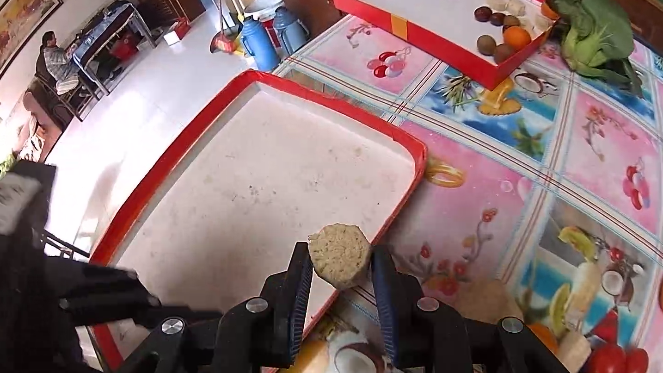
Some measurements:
If the beige chunk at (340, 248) started tipping sideways toward the orange at (518, 37), which side of the beige chunk, left or right as the camera sees it, would need a brace?
right
Which horizontal direction in the image must a gripper holding the beige chunk go to deliver it to the orange at (518, 37), left or right?
right
